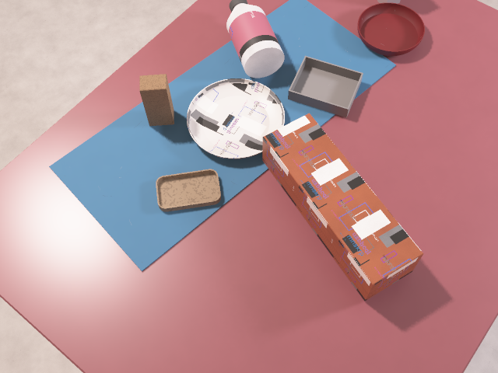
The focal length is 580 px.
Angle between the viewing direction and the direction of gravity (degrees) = 29
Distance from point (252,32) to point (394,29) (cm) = 24.6
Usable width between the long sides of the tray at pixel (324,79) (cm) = 6.9
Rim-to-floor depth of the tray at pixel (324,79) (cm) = 1.8
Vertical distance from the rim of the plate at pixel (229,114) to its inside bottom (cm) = 1.5
